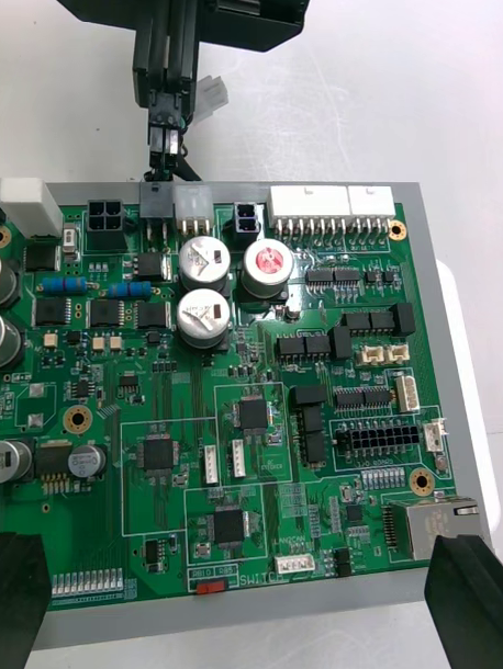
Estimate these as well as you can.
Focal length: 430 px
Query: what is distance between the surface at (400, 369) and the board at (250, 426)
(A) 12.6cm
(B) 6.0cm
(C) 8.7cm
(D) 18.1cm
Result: (B) 6.0cm
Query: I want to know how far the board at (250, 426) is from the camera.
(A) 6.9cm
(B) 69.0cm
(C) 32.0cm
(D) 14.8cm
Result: (D) 14.8cm
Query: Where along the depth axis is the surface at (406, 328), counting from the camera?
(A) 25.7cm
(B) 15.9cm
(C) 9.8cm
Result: (B) 15.9cm
